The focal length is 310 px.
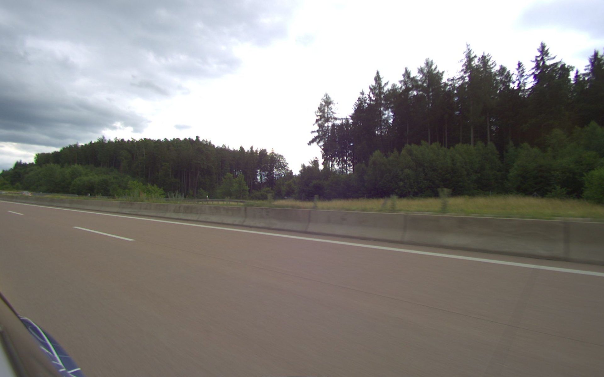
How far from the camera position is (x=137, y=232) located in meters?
12.1

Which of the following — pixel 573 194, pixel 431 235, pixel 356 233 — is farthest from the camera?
pixel 573 194

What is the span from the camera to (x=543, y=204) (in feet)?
111

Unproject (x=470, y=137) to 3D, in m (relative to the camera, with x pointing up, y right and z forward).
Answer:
(11.00, 39.23, 71.02)

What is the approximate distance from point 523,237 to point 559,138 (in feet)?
204

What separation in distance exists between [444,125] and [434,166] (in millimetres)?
28810

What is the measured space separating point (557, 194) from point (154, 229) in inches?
1901

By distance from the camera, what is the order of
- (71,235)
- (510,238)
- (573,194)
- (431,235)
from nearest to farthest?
(510,238) → (431,235) → (71,235) → (573,194)

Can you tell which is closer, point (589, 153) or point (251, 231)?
point (251, 231)

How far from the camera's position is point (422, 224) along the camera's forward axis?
8.60 meters

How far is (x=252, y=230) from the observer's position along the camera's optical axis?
12.2m

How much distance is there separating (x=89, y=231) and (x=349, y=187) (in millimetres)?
55478

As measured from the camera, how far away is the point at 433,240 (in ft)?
27.1

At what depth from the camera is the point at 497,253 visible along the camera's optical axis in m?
7.26

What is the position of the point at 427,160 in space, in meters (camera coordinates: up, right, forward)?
(4.77, 23.30, 56.32)

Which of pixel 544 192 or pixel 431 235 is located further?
pixel 544 192

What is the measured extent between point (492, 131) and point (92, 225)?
83.2 metres

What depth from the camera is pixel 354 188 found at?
6058 cm

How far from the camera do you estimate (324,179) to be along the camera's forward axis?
72.9 metres

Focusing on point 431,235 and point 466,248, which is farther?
point 431,235

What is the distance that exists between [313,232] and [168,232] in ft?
18.1

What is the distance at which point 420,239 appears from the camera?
27.8 feet

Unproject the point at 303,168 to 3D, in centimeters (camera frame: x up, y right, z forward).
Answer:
(426, 145, 7366)
